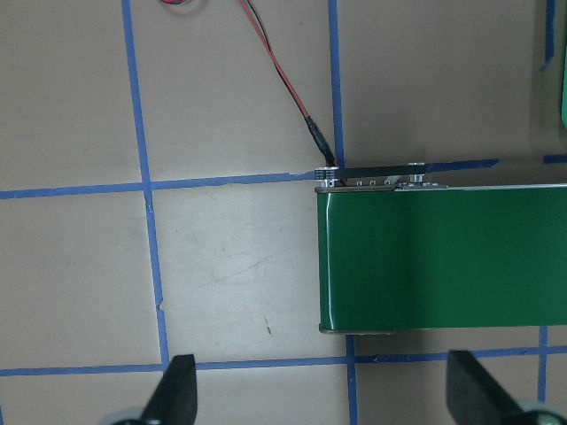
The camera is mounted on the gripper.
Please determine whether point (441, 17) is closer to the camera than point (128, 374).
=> Yes.
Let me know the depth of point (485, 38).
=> 46.6 cm.
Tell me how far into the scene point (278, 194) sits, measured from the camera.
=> 50.1 cm.
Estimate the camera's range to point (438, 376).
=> 52.4 cm.
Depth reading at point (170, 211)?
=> 51.0 cm.
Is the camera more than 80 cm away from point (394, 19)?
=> No.
